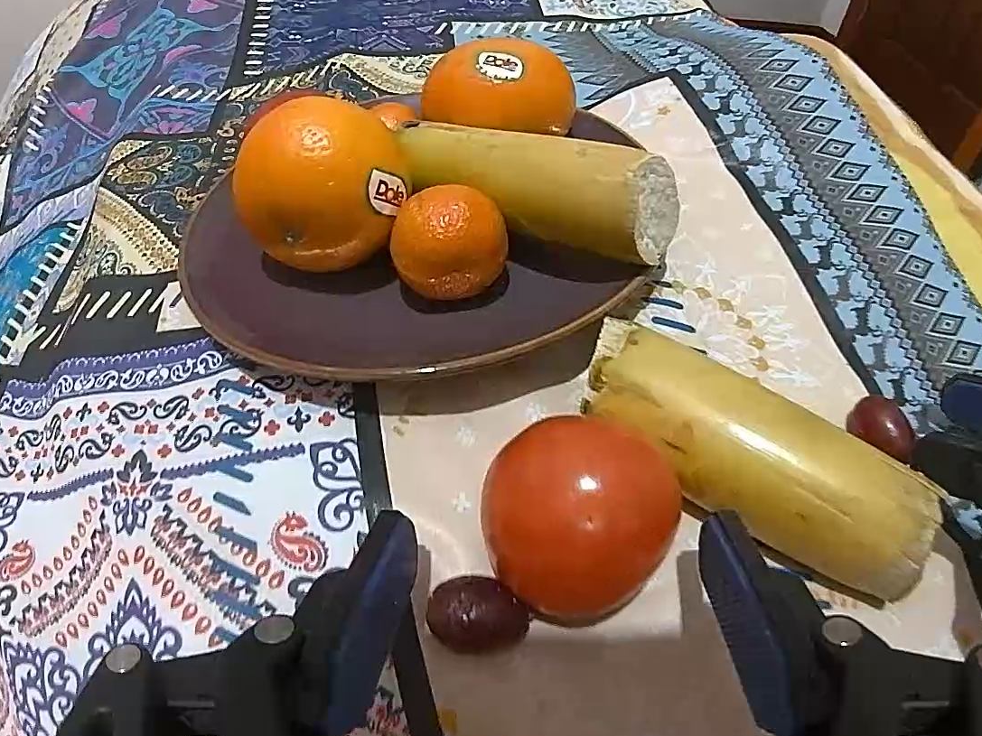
> Give your best guess for how wide the red tomato at pixel column 582, row 498 is. [metres] Just the number.
0.043
> How much distance separates the camera from the red tomato at pixel column 582, row 498? [metres] Just the number.
0.112
> Let me know the depth of the dark purple plate. [metres] Just the number.
0.170
